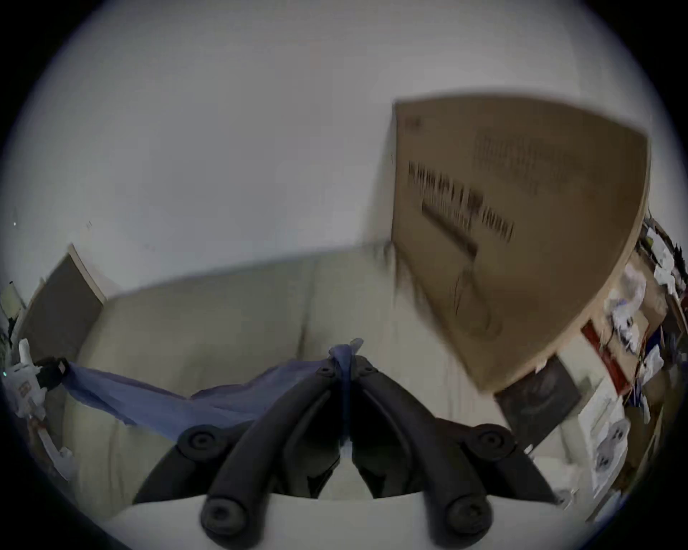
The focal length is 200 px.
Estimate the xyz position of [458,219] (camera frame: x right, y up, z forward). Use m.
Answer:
(0.220, 0.108, 0.344)

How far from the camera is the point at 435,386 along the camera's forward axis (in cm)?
31.6

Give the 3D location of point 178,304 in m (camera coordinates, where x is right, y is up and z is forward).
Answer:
(-0.520, -0.093, 0.499)

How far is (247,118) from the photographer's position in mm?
391

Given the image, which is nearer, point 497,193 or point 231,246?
point 497,193

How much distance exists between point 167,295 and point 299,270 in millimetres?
493

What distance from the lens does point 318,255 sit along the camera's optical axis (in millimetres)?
639

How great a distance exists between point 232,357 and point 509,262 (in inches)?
21.40

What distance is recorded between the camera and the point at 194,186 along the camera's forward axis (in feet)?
1.534

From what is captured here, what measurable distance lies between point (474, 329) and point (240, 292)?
582mm

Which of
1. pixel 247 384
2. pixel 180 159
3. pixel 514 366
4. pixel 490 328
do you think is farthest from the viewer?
pixel 180 159

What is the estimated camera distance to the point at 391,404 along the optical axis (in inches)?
2.50

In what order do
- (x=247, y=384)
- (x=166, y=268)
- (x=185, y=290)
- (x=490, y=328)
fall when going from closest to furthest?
(x=490, y=328) < (x=247, y=384) < (x=185, y=290) < (x=166, y=268)

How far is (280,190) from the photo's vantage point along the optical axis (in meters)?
0.552

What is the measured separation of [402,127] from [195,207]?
0.664m

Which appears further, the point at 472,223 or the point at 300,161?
the point at 300,161

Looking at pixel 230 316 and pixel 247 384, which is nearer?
pixel 247 384

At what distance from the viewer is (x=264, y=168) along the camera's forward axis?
19.60 inches

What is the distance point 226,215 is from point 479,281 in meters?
0.690

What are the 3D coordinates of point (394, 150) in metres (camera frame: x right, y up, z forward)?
(0.154, 0.380, 0.530)

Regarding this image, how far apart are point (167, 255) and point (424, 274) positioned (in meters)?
0.886

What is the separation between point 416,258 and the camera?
554 millimetres

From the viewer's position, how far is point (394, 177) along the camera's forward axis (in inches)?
23.19
